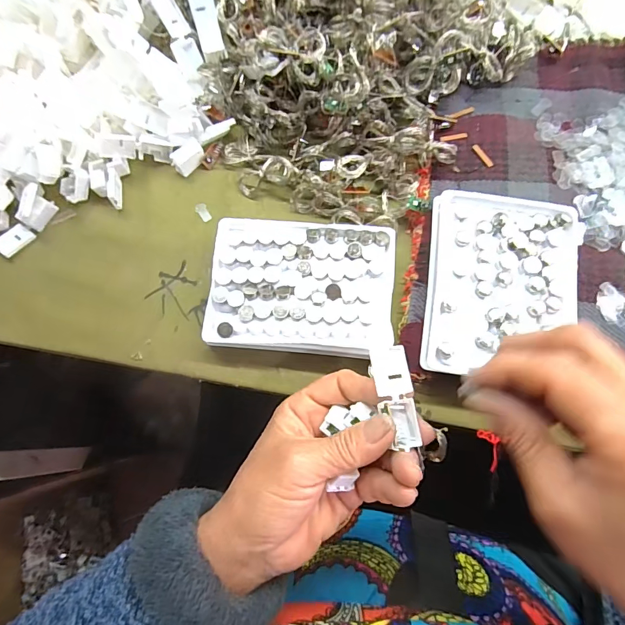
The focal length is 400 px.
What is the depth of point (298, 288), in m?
0.28
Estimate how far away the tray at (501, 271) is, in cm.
27.3
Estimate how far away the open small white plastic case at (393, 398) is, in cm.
22.3
